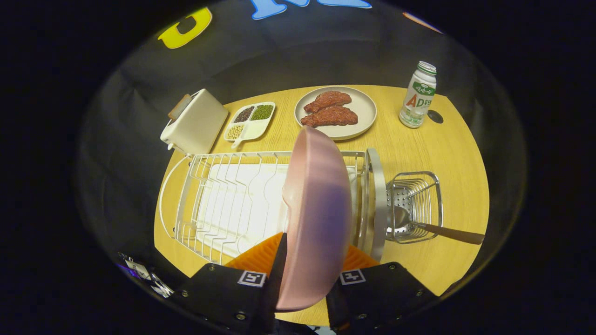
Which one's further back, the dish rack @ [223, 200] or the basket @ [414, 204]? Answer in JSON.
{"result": "dish rack"}
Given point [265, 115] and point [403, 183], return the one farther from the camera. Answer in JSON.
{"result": "point [265, 115]"}
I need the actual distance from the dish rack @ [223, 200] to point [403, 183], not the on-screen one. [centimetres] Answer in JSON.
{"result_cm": 38.5}
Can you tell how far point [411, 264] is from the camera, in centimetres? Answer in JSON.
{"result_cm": 16.7}
